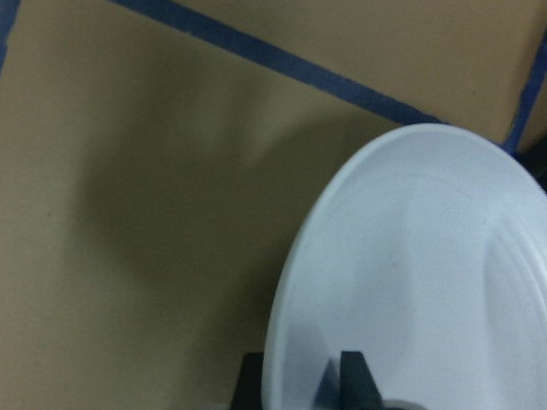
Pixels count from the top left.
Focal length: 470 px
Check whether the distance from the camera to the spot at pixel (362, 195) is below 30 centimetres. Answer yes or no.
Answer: yes
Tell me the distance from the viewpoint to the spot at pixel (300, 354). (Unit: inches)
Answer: 6.0 inches
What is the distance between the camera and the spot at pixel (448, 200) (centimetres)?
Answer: 19.4 centimetres
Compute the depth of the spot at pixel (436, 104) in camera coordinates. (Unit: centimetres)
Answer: 23.2 centimetres
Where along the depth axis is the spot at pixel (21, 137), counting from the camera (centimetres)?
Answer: 18.7 centimetres
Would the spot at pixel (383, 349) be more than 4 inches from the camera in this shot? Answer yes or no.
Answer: yes
